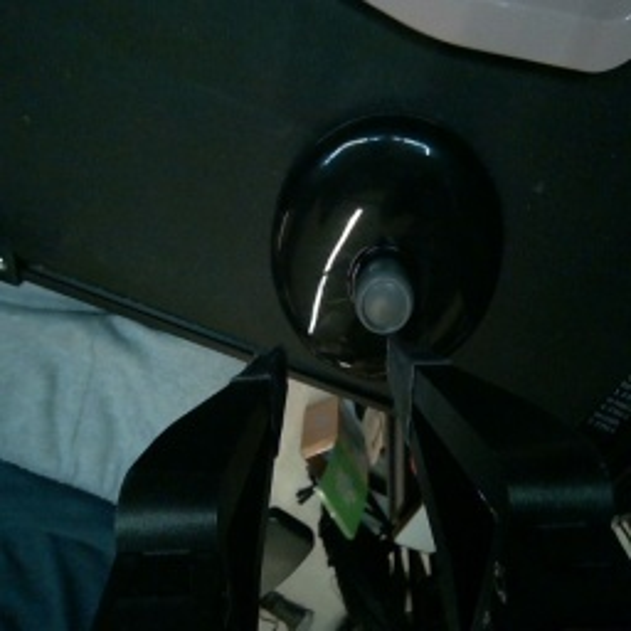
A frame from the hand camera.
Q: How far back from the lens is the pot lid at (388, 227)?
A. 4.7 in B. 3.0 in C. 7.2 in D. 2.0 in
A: C
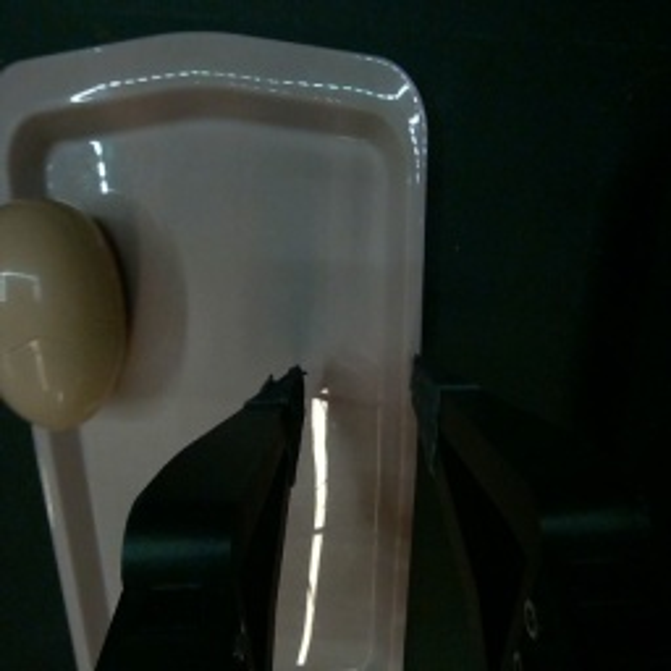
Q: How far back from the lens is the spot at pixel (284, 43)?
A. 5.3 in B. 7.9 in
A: A
